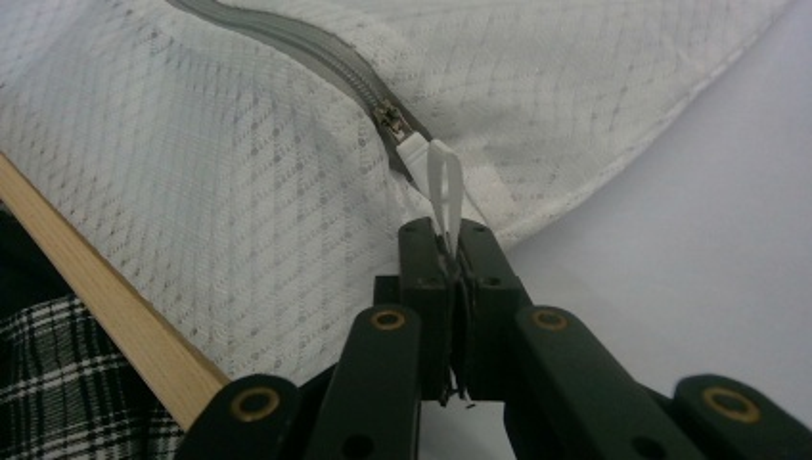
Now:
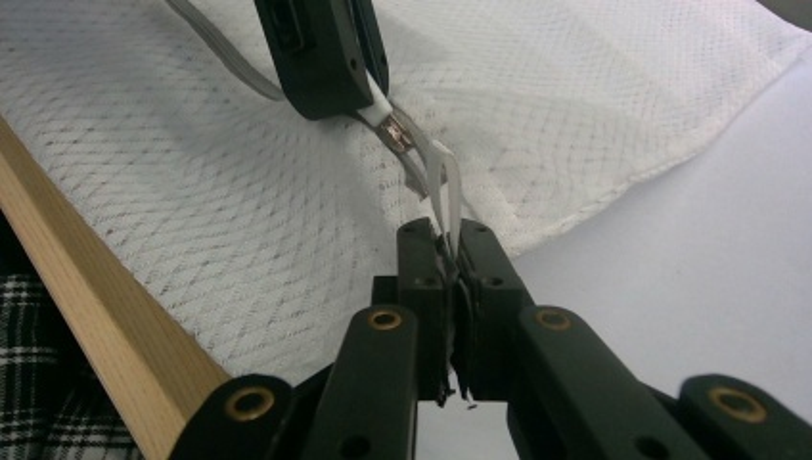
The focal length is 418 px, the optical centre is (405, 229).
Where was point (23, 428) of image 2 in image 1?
[121, 428]
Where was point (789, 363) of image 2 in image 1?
out of view
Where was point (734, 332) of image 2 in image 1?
out of view
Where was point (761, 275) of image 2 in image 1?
out of view
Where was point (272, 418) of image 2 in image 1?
on the gripper
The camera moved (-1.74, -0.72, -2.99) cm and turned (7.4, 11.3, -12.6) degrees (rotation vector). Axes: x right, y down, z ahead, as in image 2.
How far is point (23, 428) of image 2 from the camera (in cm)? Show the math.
In image 1: (121, 428)
Lens distortion: small
With the camera's turn undone = (121, 428) rotated by (-7.4, -11.3, 12.6) degrees = (-107, 449)
Disparity in x = -107 − 23 = -130 px
Pixels from centre = -107 − 405 = -512 px
Depth = (focal length × move right − pixels from centre × move ahead) ÷ disparity = (418 × (-1.74) − (-512) × (-2.99)) ÷ (-130) = (-727.32 − 1530.88) ÷ (-130) = -2258.2 ÷ (-130) = 17.4 cm
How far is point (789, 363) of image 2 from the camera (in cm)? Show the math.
In image 1: out of view, so can't triangulate
Depth ≈ 18.9 cm
